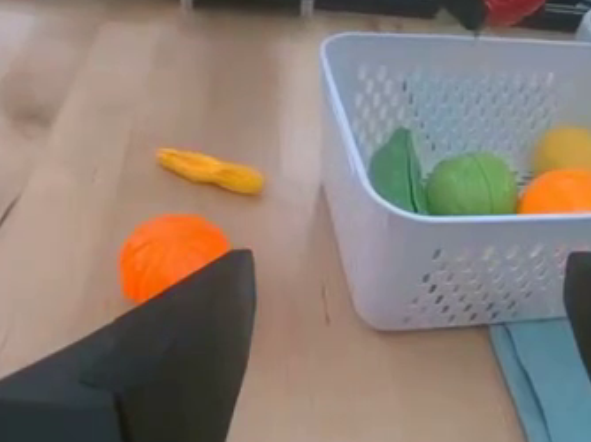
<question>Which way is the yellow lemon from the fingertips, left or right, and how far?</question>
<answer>Right: 0.124 m.</answer>
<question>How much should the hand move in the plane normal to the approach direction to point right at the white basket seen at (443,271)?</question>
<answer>Right: 0.030 m and down: 0.062 m.</answer>
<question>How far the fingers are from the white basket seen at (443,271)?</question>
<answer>Around 0.137 m.</answer>
